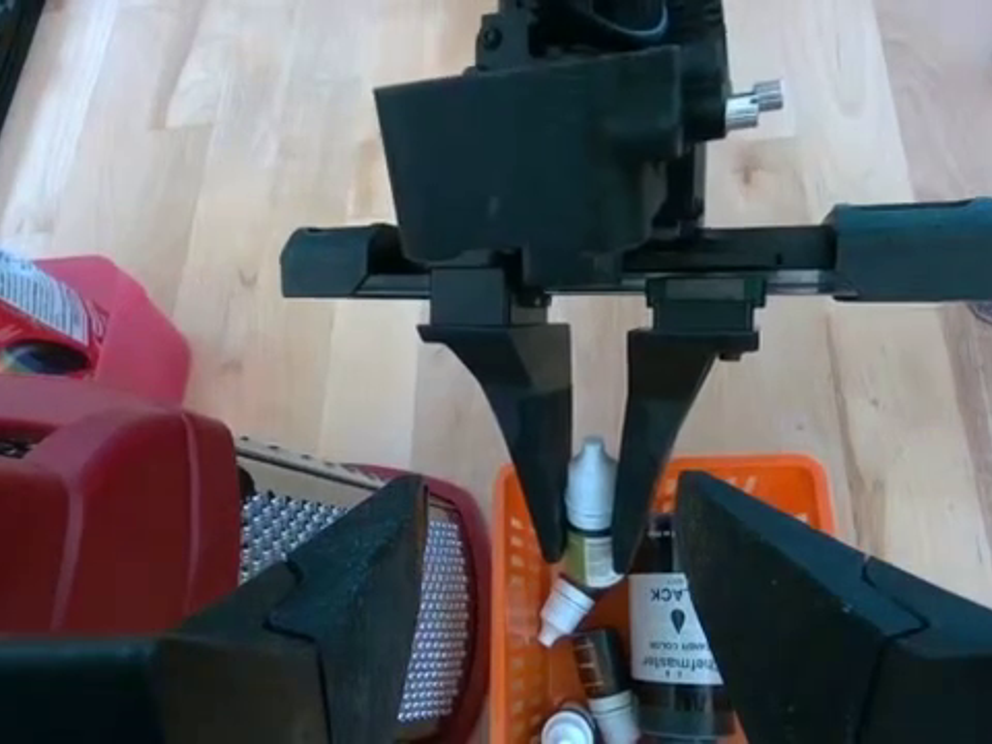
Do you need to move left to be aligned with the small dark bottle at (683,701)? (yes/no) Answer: No
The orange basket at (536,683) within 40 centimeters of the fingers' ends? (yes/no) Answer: Yes
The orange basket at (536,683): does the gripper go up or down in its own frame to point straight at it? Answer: Down
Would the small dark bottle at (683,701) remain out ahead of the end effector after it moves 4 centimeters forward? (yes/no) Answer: Yes
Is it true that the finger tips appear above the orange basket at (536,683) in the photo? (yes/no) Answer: Yes
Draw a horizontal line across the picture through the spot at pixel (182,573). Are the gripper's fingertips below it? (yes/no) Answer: No
